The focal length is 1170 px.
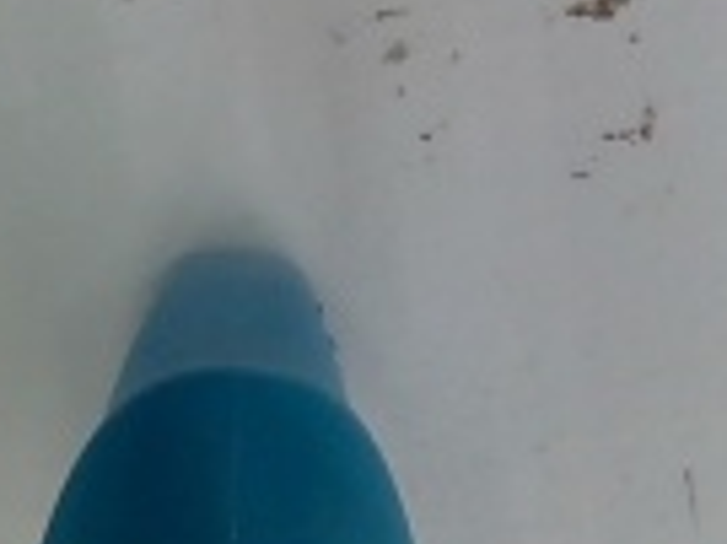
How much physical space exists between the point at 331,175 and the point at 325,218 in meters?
0.011

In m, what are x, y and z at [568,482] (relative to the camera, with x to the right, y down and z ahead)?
(0.053, 0.054, 0.318)

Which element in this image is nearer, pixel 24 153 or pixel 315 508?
pixel 315 508

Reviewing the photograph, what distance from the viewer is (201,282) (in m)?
0.285

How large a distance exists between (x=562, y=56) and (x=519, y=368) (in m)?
0.082

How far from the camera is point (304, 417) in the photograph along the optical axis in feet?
0.511

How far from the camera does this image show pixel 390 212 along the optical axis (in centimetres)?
30.4

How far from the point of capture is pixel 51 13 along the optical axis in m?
0.287

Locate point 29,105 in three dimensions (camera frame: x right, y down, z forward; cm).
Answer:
(-8.5, -4.2, 29.0)

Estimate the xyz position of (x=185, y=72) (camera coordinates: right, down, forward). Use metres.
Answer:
(-0.046, -0.051, 0.293)

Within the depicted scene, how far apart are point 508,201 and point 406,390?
56mm

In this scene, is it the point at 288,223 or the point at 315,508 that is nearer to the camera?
the point at 315,508

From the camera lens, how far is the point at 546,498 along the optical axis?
318 millimetres

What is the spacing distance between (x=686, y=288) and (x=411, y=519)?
0.094m

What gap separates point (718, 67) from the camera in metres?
0.308

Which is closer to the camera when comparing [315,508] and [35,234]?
[315,508]

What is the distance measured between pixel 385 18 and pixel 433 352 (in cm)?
8.7

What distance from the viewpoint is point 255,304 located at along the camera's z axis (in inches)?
10.01

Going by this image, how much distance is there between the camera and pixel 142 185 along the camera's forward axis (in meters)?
0.296

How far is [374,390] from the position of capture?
12.19 inches

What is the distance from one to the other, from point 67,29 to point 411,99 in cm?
9.0
